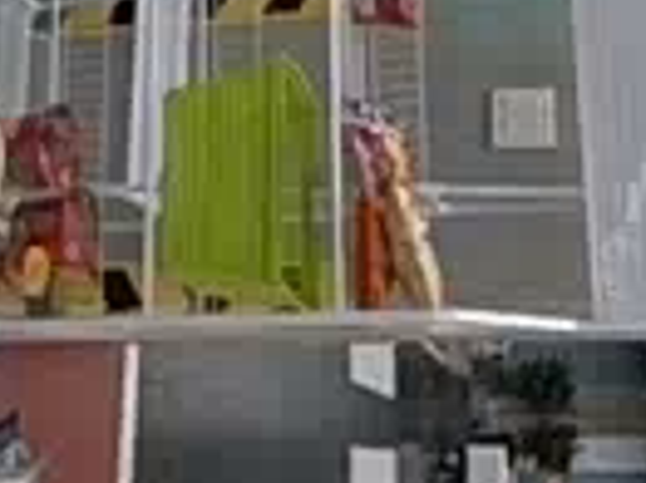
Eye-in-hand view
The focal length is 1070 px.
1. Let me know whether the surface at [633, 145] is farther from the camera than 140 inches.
No
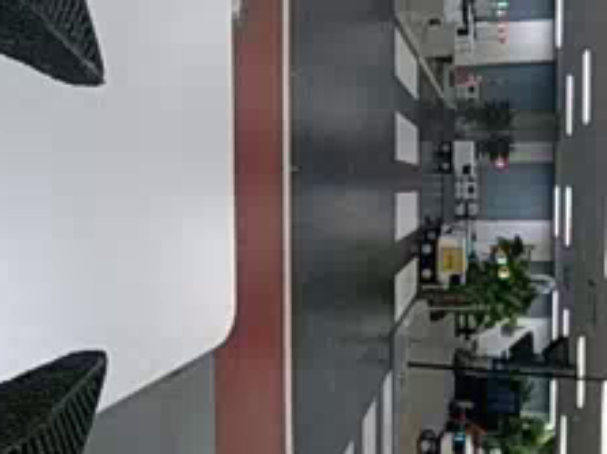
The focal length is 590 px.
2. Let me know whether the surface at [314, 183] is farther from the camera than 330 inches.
No
